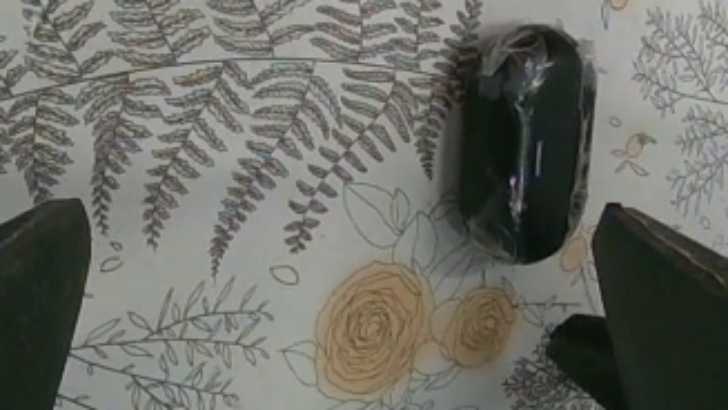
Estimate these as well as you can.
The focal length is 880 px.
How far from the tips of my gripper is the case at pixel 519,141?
~0.092m
